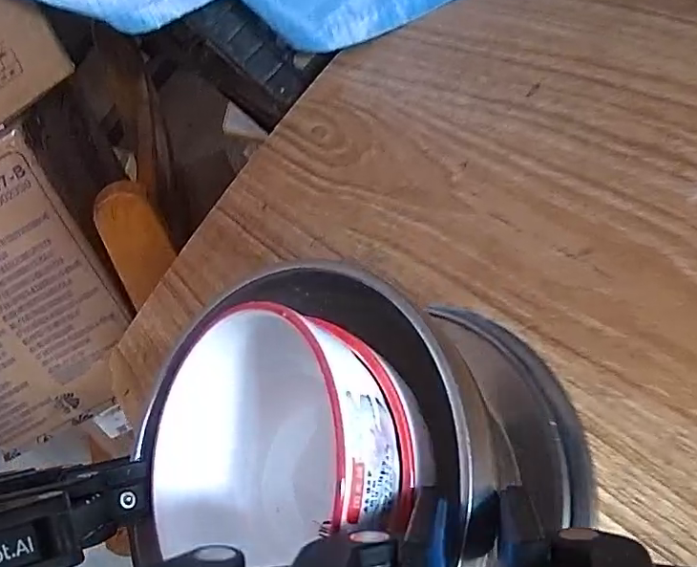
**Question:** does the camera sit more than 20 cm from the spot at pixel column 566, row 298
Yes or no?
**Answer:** Yes

